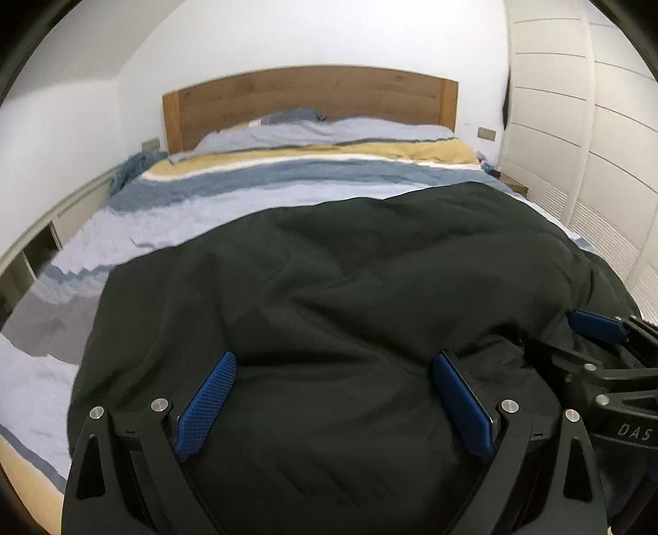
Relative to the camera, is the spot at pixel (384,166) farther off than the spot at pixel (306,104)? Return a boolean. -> False
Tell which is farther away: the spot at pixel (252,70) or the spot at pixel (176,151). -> spot at pixel (176,151)
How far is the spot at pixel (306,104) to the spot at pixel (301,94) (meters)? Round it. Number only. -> 0.07
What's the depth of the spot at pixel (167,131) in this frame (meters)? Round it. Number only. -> 1.16
